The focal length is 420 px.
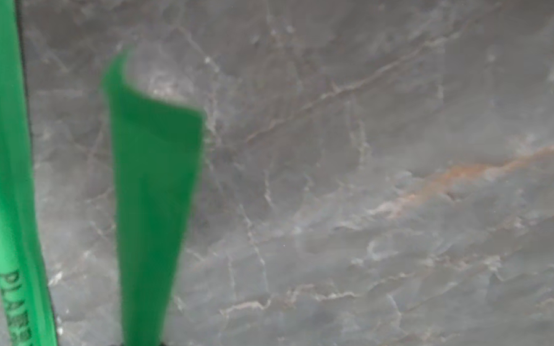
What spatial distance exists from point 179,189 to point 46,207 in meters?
0.031

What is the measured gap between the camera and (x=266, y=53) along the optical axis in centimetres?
8.5

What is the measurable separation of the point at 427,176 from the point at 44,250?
0.338 ft

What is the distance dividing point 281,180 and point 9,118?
0.217 ft

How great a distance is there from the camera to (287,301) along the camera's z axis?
150mm

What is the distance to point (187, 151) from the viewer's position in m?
0.090

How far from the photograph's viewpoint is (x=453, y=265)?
0.170m

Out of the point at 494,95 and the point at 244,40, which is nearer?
the point at 244,40

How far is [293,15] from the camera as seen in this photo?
82 mm

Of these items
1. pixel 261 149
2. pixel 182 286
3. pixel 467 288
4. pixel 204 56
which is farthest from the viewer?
pixel 467 288

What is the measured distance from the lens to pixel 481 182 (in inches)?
5.59

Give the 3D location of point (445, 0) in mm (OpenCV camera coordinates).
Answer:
(32, -32, 94)

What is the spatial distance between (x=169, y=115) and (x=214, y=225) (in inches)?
1.48

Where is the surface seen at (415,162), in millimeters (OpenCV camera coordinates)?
(33, -3, 125)

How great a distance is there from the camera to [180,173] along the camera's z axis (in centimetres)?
9.3

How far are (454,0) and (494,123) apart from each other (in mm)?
41

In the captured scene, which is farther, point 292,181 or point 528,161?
point 528,161

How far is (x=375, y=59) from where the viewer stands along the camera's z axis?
3.82 inches

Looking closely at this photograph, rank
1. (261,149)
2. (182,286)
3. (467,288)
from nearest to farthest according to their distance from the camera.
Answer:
(261,149) → (182,286) → (467,288)

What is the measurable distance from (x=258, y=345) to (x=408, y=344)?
7.0 centimetres

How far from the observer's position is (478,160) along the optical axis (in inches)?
5.28

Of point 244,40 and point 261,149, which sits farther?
point 261,149

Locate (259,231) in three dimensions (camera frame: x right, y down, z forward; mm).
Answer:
(-6, 15, 120)
